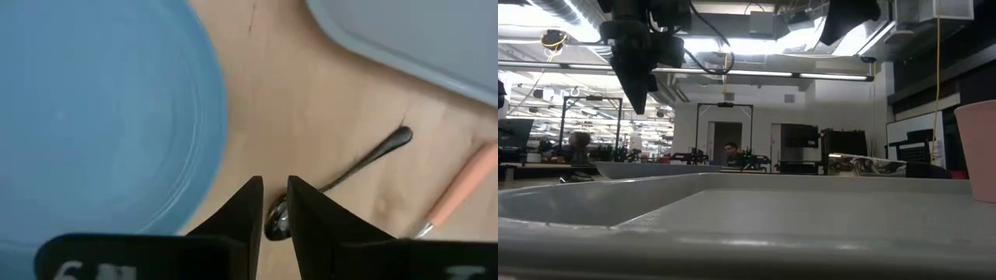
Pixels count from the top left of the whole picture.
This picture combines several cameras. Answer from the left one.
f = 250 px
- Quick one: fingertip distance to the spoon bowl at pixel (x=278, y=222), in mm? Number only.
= 131
